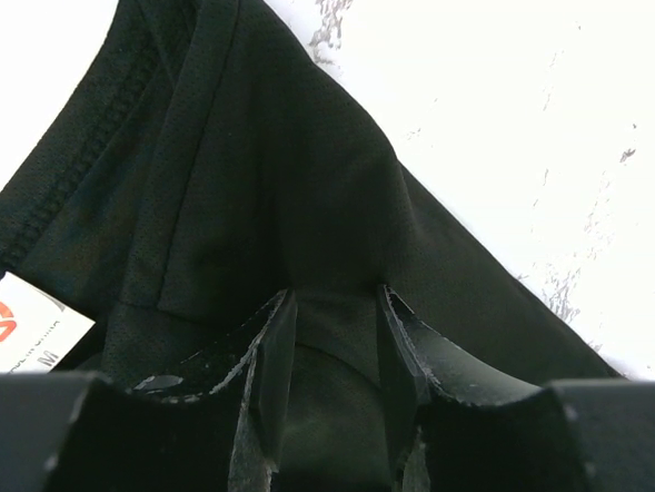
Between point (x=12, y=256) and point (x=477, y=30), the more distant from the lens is point (x=477, y=30).
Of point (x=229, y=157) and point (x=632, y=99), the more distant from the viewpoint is point (x=632, y=99).
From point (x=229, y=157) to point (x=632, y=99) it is 18.1 centimetres.
